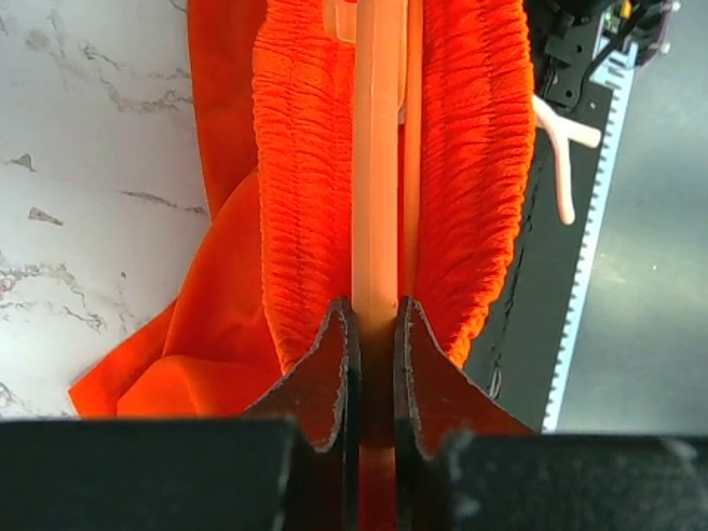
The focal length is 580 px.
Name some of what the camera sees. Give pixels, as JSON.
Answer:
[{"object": "hanger", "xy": [376, 133]}]

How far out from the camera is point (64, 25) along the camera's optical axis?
0.373m

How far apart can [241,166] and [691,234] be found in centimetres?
39.9

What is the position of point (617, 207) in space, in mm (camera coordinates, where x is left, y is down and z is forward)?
(-225, -49, 481)

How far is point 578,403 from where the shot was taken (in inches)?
18.72

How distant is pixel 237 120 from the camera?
374 millimetres

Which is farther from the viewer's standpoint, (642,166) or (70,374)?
(642,166)

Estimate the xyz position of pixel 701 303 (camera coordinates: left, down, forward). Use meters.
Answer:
(-0.315, 0.035, 0.508)

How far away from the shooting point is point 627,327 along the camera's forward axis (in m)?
0.487

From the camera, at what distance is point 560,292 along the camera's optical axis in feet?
1.528

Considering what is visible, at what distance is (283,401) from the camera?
86 mm

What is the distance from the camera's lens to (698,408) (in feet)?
1.673

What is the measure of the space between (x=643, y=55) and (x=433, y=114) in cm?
40.5

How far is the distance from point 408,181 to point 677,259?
42.6 cm

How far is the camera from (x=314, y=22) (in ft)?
0.557

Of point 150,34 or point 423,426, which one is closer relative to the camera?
point 423,426

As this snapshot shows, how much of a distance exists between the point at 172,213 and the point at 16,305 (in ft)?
0.356

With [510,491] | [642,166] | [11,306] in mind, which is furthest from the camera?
[642,166]
